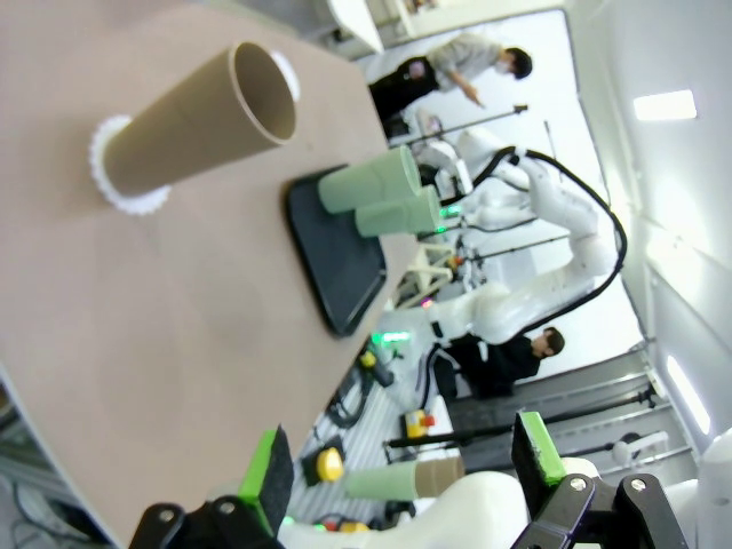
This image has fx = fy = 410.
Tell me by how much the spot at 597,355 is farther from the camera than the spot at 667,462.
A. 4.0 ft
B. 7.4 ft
A
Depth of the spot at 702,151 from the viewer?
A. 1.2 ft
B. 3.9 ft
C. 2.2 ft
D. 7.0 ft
D
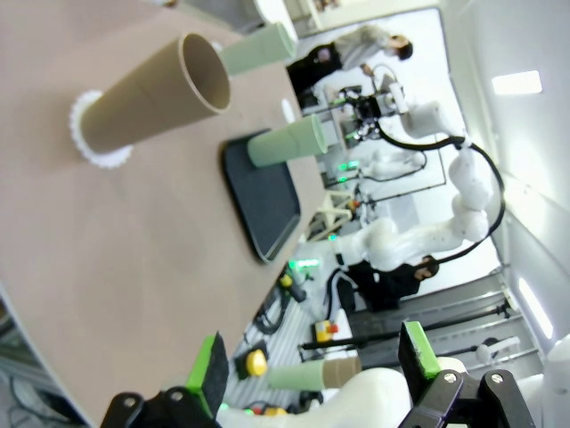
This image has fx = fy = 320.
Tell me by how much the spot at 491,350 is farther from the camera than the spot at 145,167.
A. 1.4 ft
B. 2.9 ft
B
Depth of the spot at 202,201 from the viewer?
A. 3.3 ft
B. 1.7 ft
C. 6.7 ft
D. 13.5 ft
B
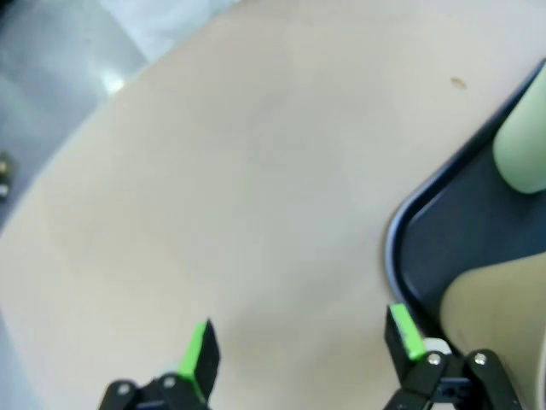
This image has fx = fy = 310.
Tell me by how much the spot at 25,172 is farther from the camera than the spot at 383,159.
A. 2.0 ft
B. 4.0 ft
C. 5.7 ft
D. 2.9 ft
B
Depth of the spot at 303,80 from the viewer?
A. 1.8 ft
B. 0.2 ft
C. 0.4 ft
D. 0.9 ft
D
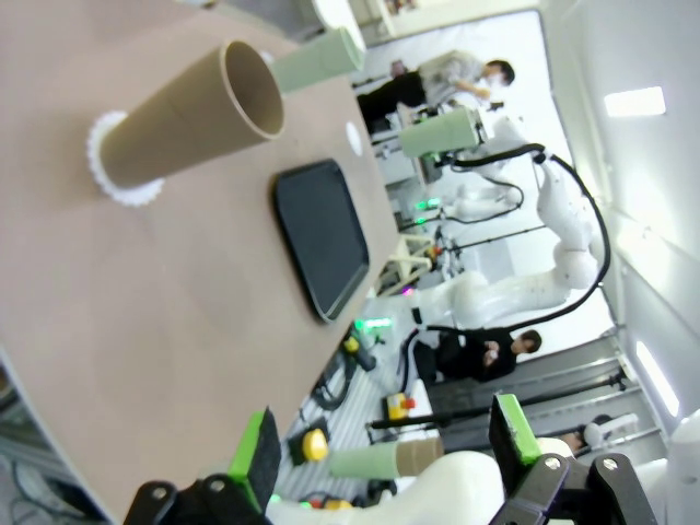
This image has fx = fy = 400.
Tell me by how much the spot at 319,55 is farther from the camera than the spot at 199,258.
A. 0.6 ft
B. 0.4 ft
A
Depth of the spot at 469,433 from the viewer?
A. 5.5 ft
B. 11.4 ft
B
